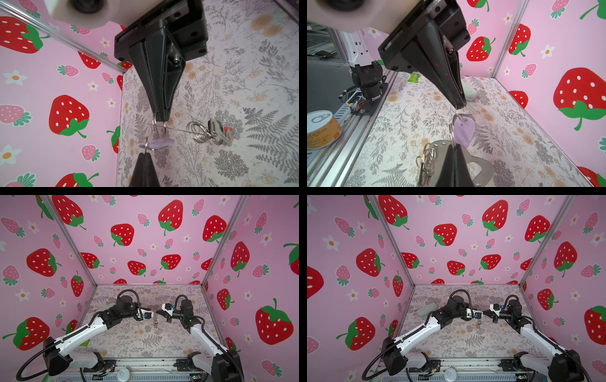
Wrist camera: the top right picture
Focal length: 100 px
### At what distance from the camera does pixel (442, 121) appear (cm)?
43.0 centimetres

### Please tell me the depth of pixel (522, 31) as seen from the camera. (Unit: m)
0.650 metres

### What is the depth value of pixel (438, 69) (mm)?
104 millimetres

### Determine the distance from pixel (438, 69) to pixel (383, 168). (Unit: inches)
12.9 inches

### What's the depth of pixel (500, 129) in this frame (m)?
0.451 metres

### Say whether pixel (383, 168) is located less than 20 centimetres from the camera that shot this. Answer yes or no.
No

